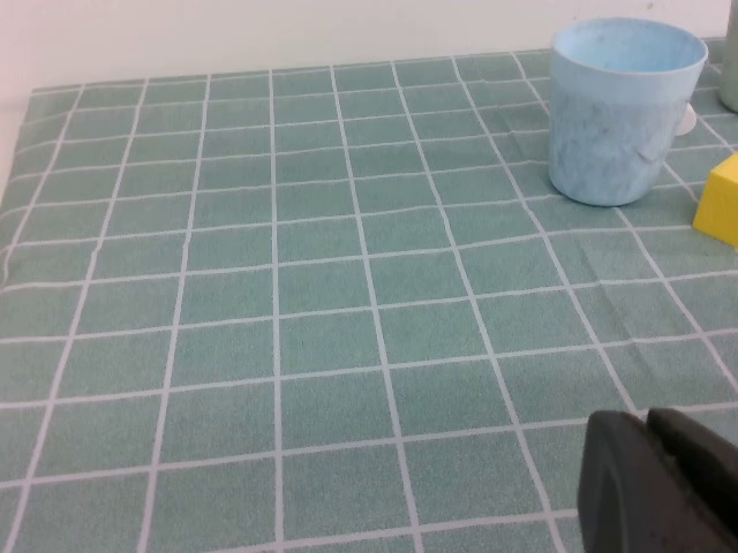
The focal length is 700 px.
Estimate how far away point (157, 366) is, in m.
0.317
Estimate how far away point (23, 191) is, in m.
0.440
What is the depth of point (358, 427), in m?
0.286
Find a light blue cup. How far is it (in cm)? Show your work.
Location: (623, 110)
Endpoints: (549, 110), (682, 114)
Span in the image = √((682 - 549)² + (114 - 110)²) = 133 px
Actual span ≈ 6.7 cm
Distance = focal length × actual span / span in the image = 700 × 6.7 / 133 = 35.3 cm
